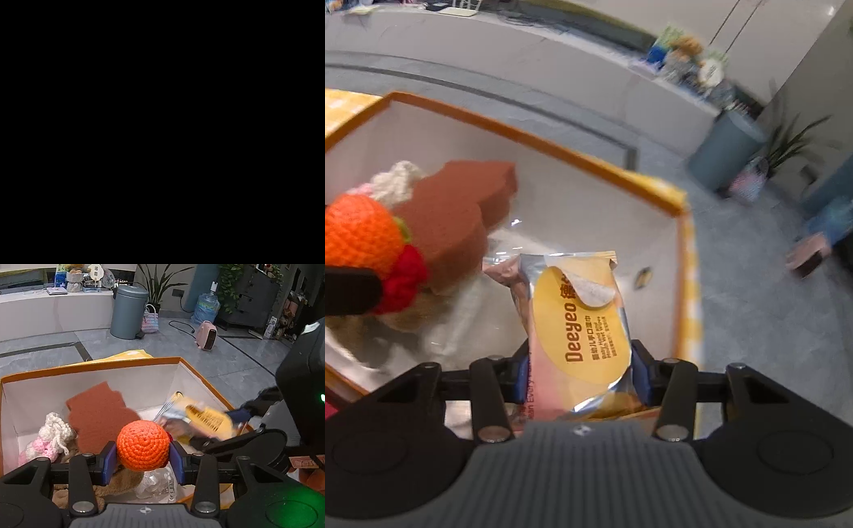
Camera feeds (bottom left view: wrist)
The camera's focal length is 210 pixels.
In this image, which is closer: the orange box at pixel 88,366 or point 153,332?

The orange box at pixel 88,366

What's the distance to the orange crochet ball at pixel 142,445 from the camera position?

13.1 centimetres

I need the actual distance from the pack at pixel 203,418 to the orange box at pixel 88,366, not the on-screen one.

16.1 centimetres

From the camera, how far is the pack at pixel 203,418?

22.6 centimetres

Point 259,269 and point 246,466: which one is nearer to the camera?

Point 246,466

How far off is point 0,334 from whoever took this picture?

109.5 centimetres

